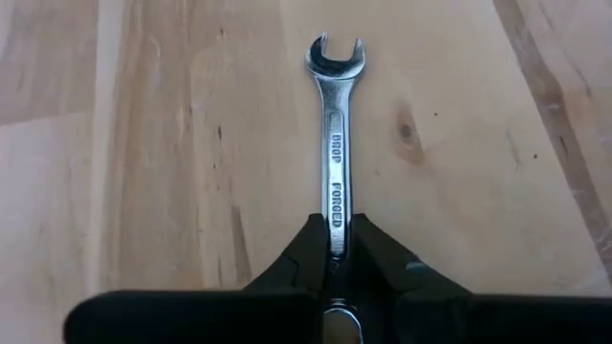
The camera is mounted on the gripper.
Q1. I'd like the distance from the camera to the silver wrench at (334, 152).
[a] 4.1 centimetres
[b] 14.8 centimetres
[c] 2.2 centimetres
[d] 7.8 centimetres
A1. [d] 7.8 centimetres

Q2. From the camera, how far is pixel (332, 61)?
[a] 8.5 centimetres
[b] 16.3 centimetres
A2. [a] 8.5 centimetres

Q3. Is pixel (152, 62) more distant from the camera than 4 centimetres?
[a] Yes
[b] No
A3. [a] Yes

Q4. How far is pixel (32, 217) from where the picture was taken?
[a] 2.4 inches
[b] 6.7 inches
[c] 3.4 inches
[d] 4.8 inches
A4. [c] 3.4 inches

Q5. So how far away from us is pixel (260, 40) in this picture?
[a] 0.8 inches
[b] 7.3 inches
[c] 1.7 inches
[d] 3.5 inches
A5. [d] 3.5 inches

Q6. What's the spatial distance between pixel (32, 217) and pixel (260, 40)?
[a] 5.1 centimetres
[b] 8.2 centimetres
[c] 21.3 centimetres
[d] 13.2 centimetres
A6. [b] 8.2 centimetres

